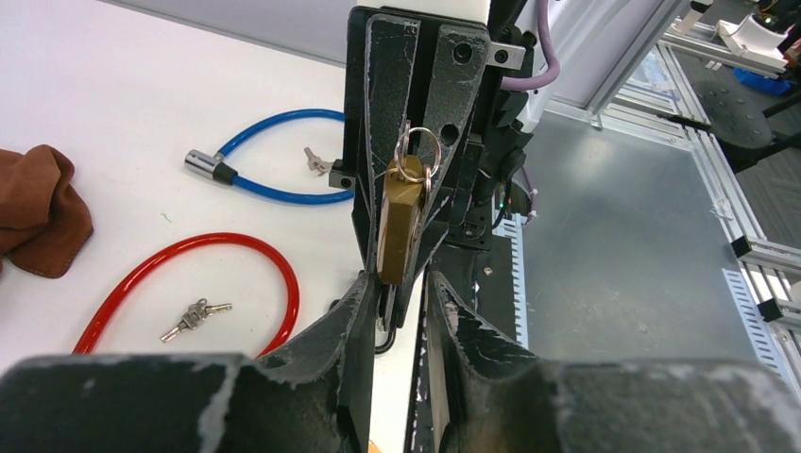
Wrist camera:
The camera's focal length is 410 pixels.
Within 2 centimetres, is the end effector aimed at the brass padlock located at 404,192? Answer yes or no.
No.
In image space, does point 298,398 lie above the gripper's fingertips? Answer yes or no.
No.
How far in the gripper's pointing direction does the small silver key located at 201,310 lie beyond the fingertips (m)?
Approximately 0.117 metres.
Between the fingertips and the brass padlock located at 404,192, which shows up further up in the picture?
The brass padlock located at 404,192.
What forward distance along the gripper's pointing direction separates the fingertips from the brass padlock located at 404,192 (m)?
Approximately 0.005 metres.
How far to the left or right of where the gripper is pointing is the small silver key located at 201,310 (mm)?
Left by 205 millimetres.
